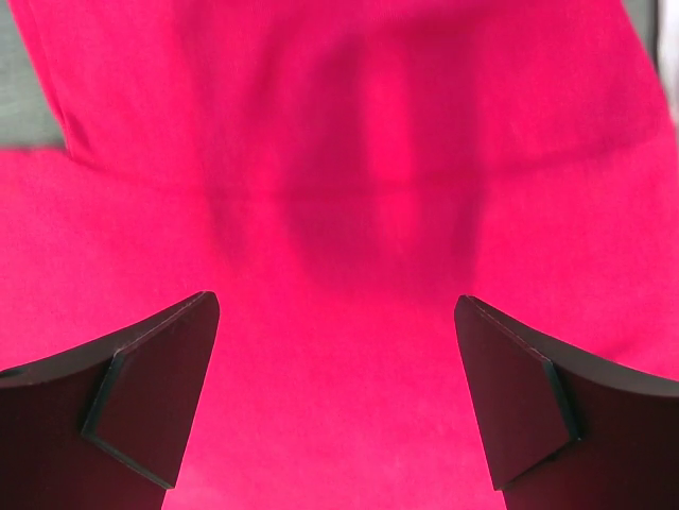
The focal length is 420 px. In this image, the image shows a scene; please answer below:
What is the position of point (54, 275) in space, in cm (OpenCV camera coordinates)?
(-13.2, 1.0, 18.9)

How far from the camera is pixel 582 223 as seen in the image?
0.15 m

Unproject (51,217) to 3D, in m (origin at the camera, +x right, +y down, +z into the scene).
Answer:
(-0.126, -0.016, 0.178)

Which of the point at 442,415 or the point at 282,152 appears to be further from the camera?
the point at 442,415

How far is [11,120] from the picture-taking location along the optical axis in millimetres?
167

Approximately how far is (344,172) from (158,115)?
0.241 ft

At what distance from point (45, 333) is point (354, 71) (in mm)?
192

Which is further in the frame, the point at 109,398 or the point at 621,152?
the point at 621,152

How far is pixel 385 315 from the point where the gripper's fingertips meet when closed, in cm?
3.3

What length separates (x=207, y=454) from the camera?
0.710 ft

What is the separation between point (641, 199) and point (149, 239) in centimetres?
18.9

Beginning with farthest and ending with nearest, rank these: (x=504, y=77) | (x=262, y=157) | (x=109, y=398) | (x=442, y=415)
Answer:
(x=442, y=415) > (x=262, y=157) > (x=504, y=77) > (x=109, y=398)

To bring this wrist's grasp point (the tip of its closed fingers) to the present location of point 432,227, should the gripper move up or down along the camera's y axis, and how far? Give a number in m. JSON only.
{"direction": "up", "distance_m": 0.028}

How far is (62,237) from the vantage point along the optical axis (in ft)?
0.59

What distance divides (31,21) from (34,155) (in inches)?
1.97

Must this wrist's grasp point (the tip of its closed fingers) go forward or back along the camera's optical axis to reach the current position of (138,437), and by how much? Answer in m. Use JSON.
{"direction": "back", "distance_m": 0.056}

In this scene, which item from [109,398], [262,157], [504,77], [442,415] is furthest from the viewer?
[442,415]

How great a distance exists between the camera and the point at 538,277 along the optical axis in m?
0.16

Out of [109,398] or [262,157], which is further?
[262,157]

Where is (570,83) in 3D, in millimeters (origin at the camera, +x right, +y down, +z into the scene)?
(75, -56, 134)

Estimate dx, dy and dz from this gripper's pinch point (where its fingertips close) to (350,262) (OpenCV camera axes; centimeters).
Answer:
(0.7, -1.5, 1.8)

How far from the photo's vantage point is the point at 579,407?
0.07 metres

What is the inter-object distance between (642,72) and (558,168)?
0.04 m

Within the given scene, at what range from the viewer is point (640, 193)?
14.3cm

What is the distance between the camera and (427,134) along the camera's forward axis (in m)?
0.15

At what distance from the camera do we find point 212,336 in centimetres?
14.6
